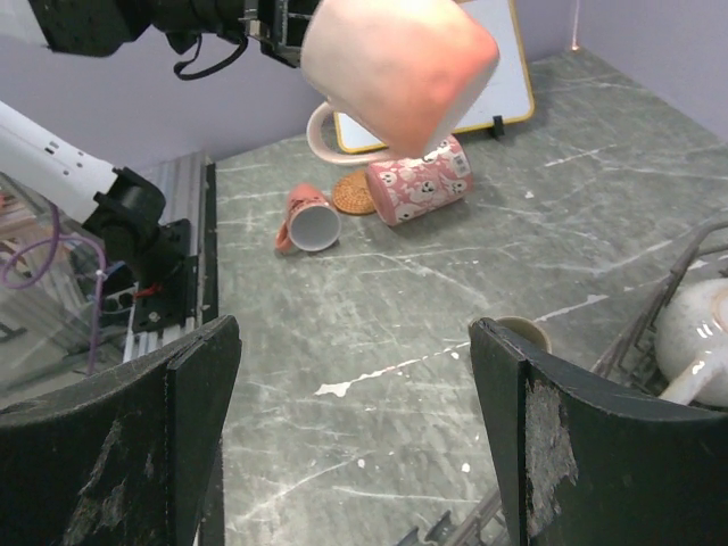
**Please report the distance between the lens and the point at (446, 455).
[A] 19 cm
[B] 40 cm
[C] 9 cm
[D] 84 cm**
[B] 40 cm

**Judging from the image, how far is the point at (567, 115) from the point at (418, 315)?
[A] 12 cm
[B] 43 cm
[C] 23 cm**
[B] 43 cm

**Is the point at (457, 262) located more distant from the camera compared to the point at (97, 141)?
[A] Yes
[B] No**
[B] No

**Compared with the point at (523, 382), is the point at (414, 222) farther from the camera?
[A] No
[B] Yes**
[B] Yes

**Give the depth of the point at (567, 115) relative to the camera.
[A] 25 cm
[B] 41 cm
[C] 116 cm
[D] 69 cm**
[D] 69 cm

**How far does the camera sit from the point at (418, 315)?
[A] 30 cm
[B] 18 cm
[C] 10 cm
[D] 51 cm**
[D] 51 cm

